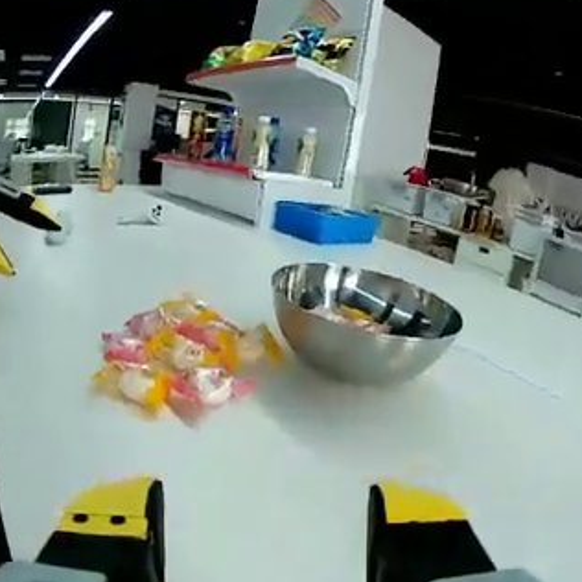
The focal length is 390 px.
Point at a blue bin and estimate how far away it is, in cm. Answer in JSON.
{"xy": [323, 223], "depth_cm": 102.7}
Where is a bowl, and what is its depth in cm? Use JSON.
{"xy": [360, 356], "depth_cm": 31.4}
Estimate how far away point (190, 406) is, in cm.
31.5
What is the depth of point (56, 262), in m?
0.59
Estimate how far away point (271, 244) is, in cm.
96.0
